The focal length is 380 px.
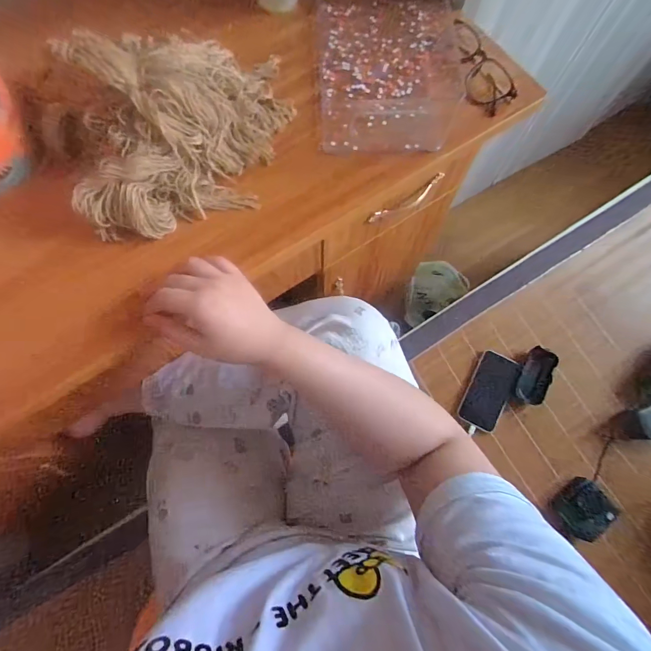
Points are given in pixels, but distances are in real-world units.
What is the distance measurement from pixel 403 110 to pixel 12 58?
557mm

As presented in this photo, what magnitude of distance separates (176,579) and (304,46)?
716 millimetres

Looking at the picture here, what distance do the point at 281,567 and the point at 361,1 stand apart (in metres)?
0.695

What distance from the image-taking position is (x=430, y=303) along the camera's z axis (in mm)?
1052

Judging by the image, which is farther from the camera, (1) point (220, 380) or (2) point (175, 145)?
(1) point (220, 380)

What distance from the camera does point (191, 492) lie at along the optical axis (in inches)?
20.93

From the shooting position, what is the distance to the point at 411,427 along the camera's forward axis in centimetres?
42.8

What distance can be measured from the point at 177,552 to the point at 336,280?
47.5 cm

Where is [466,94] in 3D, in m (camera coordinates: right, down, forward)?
(0.177, -0.290, 0.474)

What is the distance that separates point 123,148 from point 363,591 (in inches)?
18.20

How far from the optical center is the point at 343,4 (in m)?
0.511

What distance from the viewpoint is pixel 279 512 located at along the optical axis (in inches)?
21.27

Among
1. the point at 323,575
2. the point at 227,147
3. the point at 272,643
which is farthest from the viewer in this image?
the point at 227,147

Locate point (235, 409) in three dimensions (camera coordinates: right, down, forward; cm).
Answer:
(-12.2, 11.4, 51.5)

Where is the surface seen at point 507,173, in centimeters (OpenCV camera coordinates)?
(55.9, -46.4, 115.8)

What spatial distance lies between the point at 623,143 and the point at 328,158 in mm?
1010

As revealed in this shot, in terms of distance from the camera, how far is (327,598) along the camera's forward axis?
1.008ft

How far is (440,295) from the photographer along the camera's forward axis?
102.4cm

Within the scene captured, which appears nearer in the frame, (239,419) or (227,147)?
(227,147)

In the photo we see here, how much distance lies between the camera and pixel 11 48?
1.747 ft

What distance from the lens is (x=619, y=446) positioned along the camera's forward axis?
0.606 m

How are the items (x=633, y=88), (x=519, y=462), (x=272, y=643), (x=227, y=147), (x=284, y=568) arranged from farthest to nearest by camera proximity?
(x=633, y=88) → (x=519, y=462) → (x=227, y=147) → (x=284, y=568) → (x=272, y=643)

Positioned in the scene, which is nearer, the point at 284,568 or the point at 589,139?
the point at 284,568
